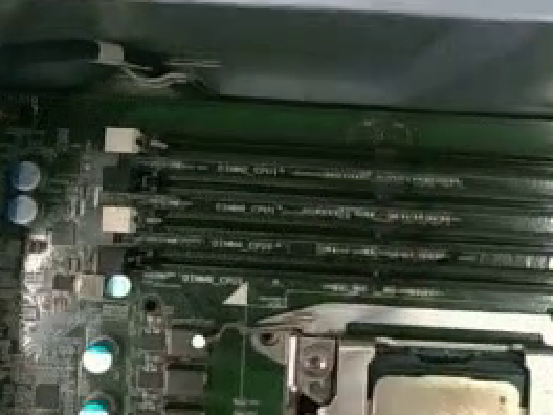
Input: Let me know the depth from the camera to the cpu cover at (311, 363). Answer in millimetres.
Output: About 223 millimetres from the camera.
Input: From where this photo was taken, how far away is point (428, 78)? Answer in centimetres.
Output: About 18.3 centimetres.
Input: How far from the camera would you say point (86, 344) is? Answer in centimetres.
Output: It's 22.5 centimetres away.
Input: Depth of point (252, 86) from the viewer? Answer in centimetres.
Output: Looks like 20.9 centimetres.
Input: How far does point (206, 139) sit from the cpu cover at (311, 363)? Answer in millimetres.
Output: My estimate is 65 millimetres.
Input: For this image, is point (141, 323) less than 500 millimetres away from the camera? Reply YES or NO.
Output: YES
